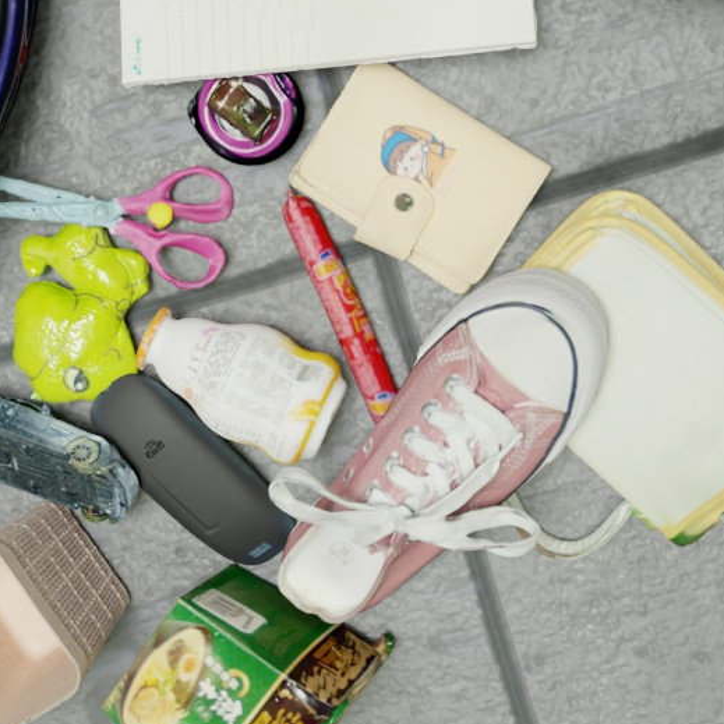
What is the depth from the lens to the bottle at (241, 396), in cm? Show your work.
Edges: (142, 334), (331, 425)
Real span across the view ≈ 11.1 cm
Span in the image = √((331 - 142)² + (425 - 334)²) = 210 px
Focal length ≈ 1280 px
Depth = focal length × real span / span in the image = 1280 × 11.1 / 210 = 67.7 cm
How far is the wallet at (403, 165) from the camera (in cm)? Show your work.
Edges: (324, 120), (509, 237)
Real span across the view ≈ 11.5 cm
Span in the image = √((509 - 324)² + (237 - 120)²) = 219 px
Depth = focal length × real span / span in the image = 1280 × 11.5 / 219 = 67.2 cm
